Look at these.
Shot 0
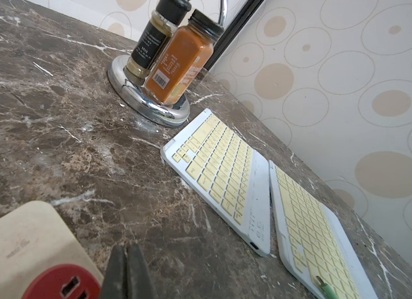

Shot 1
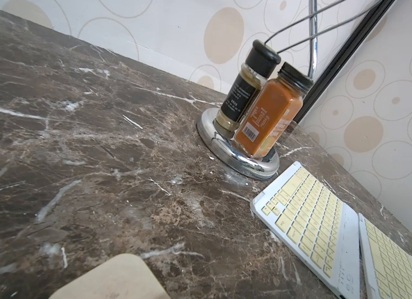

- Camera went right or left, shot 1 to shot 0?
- right
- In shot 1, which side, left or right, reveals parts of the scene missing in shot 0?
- left
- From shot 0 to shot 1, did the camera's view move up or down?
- up
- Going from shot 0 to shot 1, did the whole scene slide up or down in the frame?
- down
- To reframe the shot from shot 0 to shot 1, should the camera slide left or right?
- left
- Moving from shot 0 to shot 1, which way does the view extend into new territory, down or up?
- up
